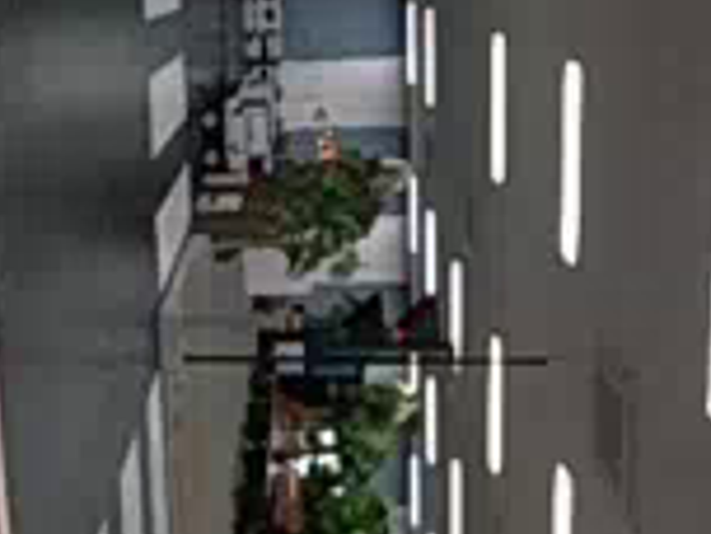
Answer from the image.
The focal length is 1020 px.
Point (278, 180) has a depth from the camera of 9.46 m.
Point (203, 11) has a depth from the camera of 9.11 m.
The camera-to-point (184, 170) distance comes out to 8.26 m.
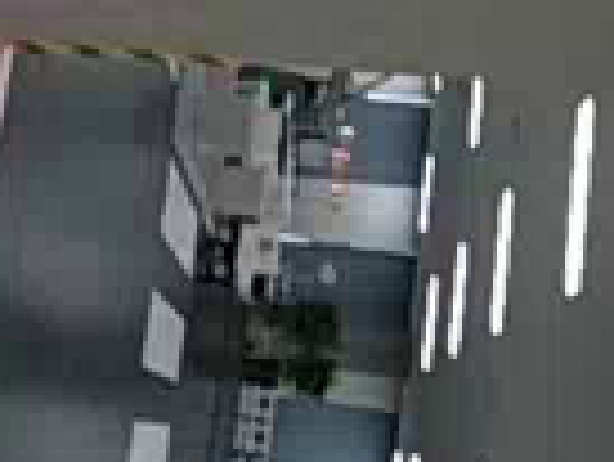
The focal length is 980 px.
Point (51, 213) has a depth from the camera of 4.11 m.
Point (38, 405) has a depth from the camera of 4.19 m.
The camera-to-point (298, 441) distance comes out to 12.96 m.
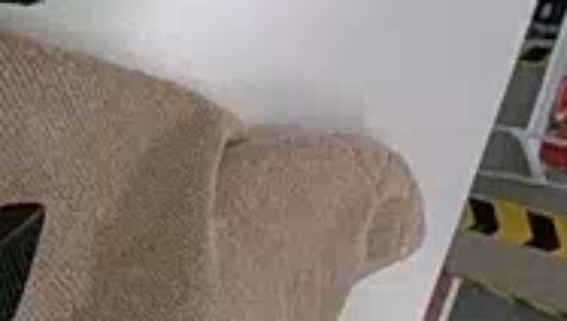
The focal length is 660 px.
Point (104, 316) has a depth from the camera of 0.24 m.
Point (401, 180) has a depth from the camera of 0.36 m.
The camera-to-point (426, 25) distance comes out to 0.44 m.
